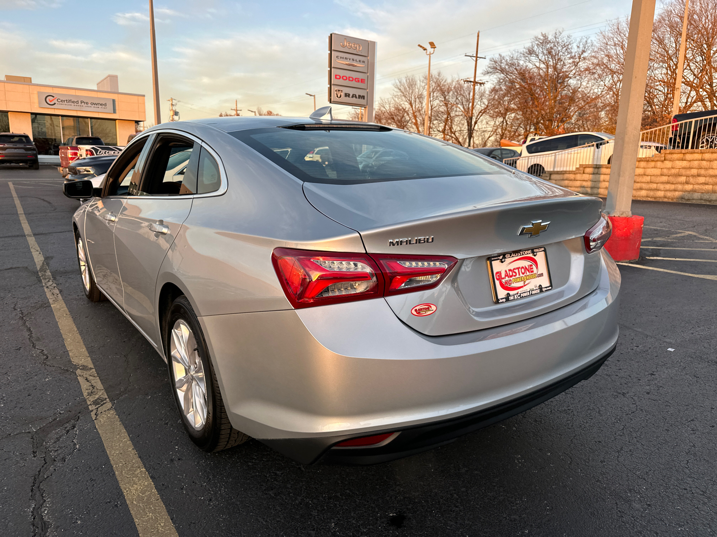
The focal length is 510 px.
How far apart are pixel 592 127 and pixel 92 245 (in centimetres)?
4195

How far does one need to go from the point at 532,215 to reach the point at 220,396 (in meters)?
1.50

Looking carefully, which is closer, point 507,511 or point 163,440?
point 507,511

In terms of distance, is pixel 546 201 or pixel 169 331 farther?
pixel 169 331

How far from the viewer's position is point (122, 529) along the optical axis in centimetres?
201

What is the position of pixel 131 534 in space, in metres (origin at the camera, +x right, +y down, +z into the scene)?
(-0.88, 1.03, 1.99)

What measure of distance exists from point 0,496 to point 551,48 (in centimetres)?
4424

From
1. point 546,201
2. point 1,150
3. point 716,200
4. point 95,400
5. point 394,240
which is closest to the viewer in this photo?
point 394,240

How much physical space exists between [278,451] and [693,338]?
3537 mm

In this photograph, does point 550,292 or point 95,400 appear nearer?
point 550,292

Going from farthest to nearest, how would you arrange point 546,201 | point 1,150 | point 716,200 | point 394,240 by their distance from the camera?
1. point 1,150
2. point 716,200
3. point 546,201
4. point 394,240

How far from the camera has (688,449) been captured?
8.35ft

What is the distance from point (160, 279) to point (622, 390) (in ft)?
9.09

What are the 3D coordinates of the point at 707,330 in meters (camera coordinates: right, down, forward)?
(2.82, 0.50, 4.14)

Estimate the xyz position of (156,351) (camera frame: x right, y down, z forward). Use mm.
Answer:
(-1431, 585, 3635)

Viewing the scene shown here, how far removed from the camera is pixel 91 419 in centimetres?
282

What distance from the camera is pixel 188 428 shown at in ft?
8.47

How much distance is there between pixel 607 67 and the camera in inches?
1405

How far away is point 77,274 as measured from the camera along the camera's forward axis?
597 cm

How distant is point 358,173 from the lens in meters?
2.34

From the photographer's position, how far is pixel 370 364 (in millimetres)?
1725

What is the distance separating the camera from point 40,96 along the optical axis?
39781mm

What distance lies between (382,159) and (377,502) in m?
1.59
